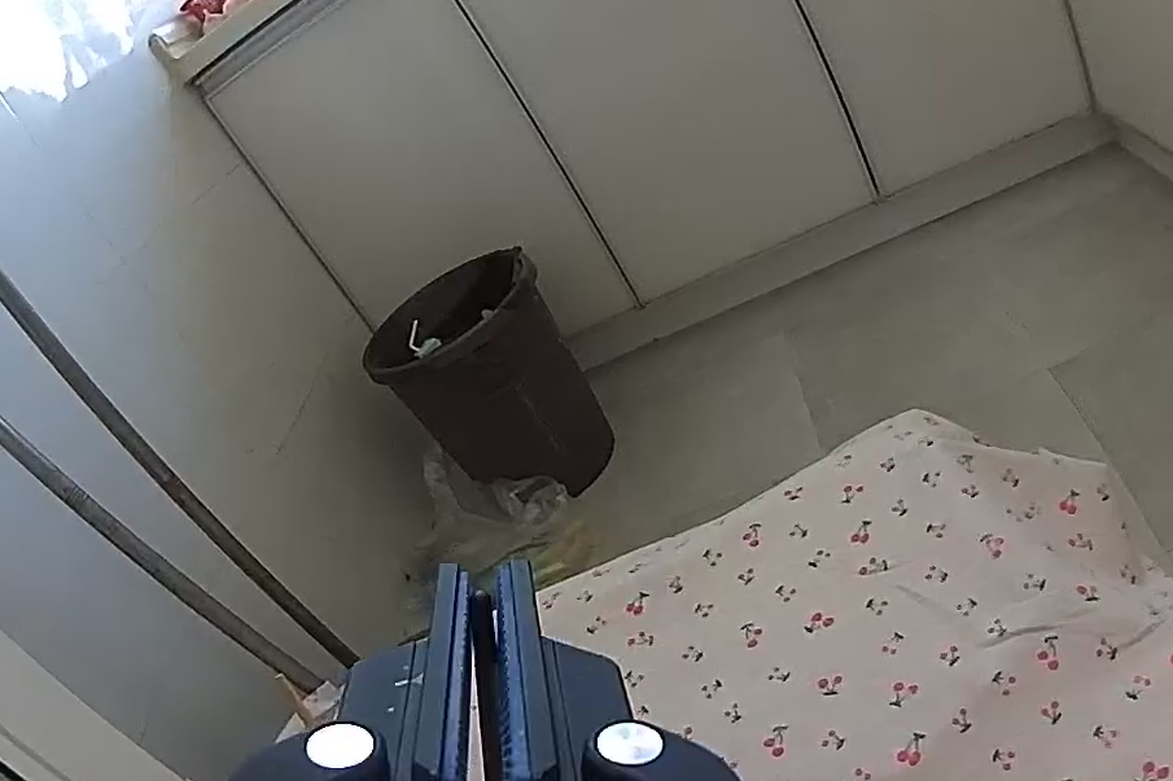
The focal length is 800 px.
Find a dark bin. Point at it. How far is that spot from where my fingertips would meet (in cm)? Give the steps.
Where the fingertips would meet: at (491, 613), depth ≈ 12.9 cm
Dark bin: at (502, 394), depth ≈ 98.6 cm
Ahead = object depth - fingertip depth = 98.6 - 12.9 = 85.7 cm
Right of the fingertips ≈ 2.1 cm
Down from the fingertips ≈ -3.5 cm
Straight-line distance = sqrt(ahead^2 + right^2 + down^2) = sqrt(85.7^2 + 2.1^2 + (-3.5)^2) = 85.8 cm
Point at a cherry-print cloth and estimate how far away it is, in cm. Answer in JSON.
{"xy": [935, 615], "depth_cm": 36.7}
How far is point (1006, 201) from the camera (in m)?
1.013
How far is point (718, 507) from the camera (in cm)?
91.8
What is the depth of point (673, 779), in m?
0.070
